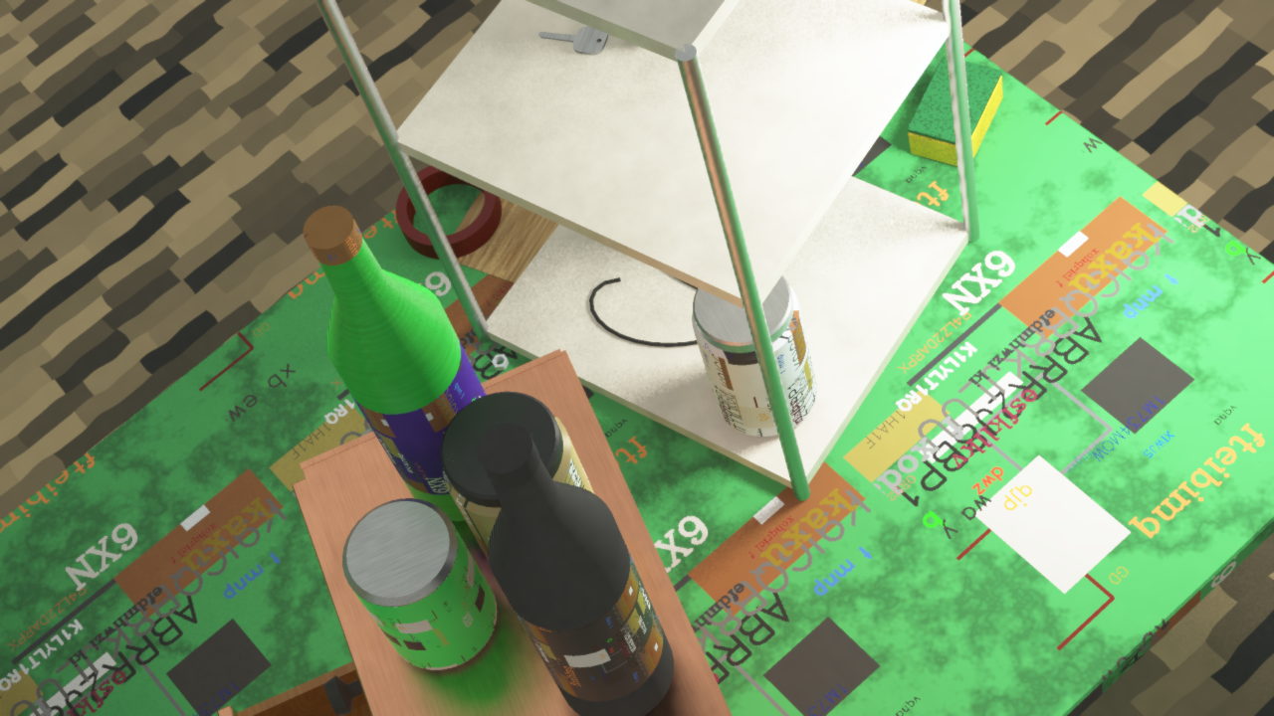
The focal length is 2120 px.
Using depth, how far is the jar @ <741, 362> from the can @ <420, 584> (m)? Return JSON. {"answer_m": 0.5}
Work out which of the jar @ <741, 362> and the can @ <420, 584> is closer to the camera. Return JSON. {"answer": "can"}
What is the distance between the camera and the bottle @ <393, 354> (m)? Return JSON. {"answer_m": 1.3}
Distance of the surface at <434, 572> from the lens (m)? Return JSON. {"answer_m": 1.3}
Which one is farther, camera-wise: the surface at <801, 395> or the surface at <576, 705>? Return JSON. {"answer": "surface at <801, 395>"}
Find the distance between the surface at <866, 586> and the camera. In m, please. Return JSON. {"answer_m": 1.7}
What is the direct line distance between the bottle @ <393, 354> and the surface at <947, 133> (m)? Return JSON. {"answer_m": 0.8}
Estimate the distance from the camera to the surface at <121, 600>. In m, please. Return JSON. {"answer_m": 1.9}
